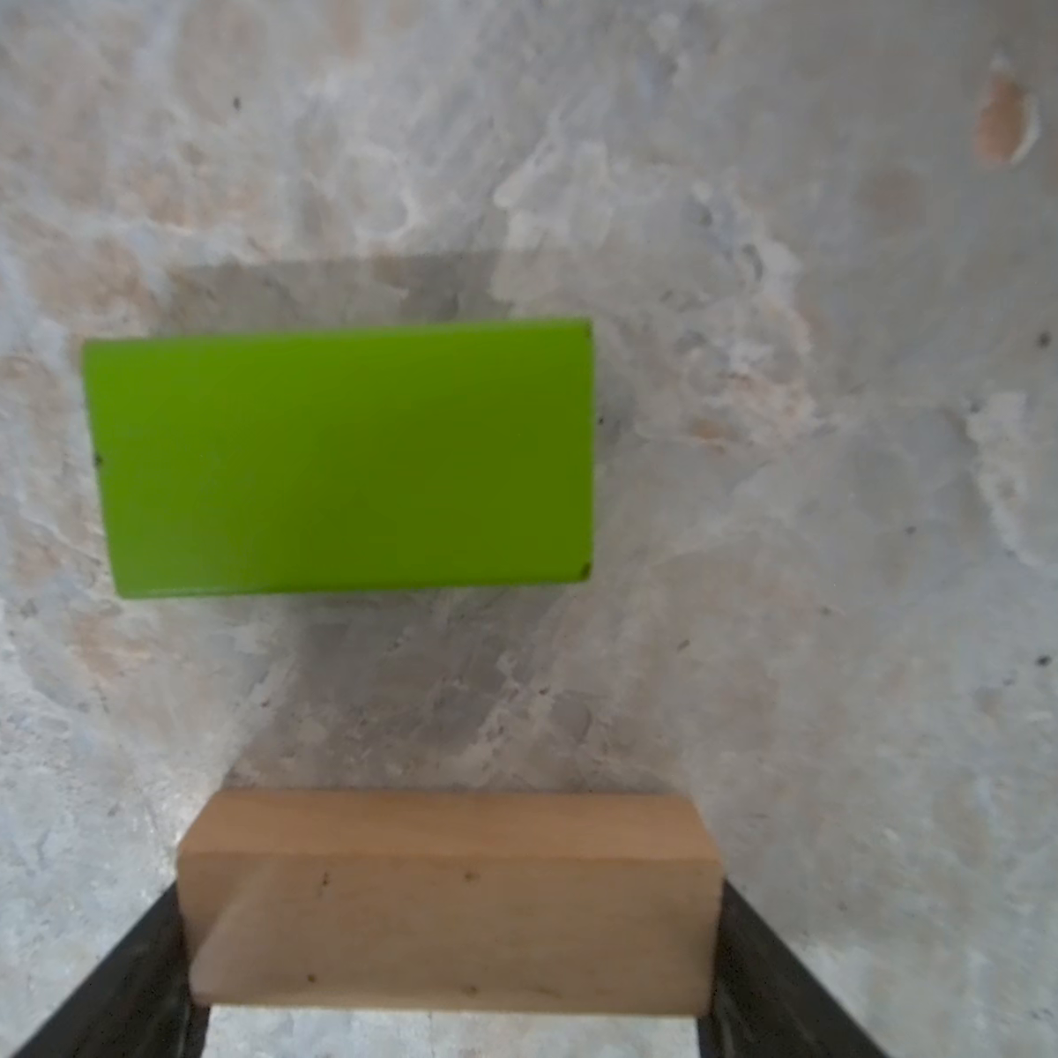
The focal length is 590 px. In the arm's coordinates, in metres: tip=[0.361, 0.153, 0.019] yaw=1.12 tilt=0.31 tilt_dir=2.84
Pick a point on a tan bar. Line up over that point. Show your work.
Tan bar: at (447, 880)
Going straight down, the gripper lands at: (444, 911)
Gap right in the picture ≈ 0.001 m
Gap up in the picture ≈ 0.013 m
Picture right, in the arm's axes = (cos(yaw), sin(yaw)) = (cos(1.12), sin(1.12)) = (0.436, 0.900)
Picture up, in the arm's axes = (-sin(yaw), cos(yaw)) = (-0.900, 0.436)
Move = gap right × picture right + gap up × picture up = 0.001 × (0.436, 0.900) + 0.013 × (-0.900, 0.436) = (-0.011, 0.007) m
Target = tip + move = (0.361, 0.153) + (-0.011, 0.007) = (0.350, 0.160) m
Length of the move = √((-0.011)² + 0.007²) = 0.013 m
Lined up already (within 0.02 m)? 0.013 < 0.02, so yes
